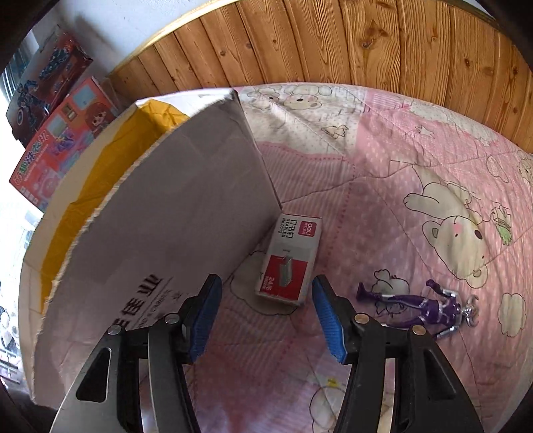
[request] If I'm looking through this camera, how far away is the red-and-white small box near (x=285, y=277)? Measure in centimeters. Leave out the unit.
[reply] 14
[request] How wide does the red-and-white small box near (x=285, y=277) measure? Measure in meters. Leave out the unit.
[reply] 0.04
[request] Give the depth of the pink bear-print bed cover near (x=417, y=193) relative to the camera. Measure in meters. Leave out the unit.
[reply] 0.16
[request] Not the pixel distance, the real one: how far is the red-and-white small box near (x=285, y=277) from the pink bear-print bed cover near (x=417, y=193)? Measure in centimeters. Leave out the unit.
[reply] 15
